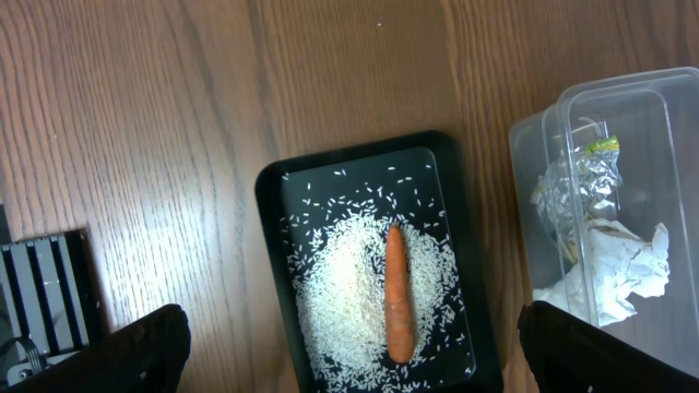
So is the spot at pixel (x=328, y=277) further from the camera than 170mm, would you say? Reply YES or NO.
YES

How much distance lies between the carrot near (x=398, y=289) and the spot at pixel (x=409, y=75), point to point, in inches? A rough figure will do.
9in

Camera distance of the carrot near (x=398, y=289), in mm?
348mm

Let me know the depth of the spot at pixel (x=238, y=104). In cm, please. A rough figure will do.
35cm

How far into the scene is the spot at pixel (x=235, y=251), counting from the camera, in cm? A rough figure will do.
35cm

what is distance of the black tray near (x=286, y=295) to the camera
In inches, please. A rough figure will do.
14in

